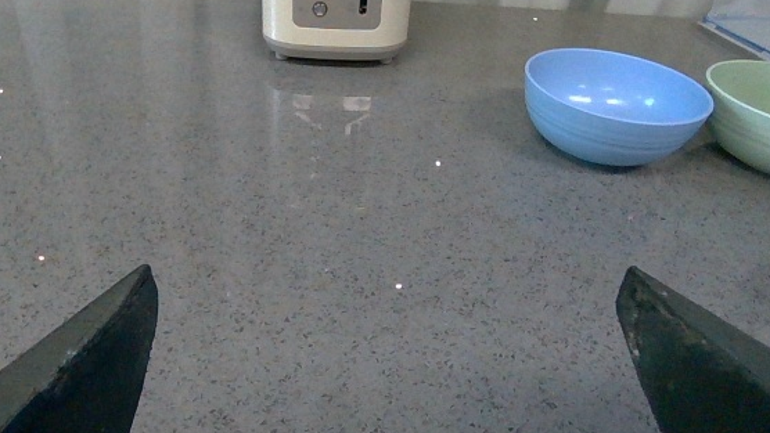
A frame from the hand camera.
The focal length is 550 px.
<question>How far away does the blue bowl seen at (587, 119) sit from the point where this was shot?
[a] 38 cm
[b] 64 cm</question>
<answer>a</answer>
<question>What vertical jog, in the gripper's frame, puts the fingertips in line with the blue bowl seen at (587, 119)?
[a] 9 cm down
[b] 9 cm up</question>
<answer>a</answer>
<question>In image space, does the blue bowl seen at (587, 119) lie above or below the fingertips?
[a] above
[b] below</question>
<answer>a</answer>
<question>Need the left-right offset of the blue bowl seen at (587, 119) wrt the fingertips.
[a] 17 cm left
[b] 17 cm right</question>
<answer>b</answer>
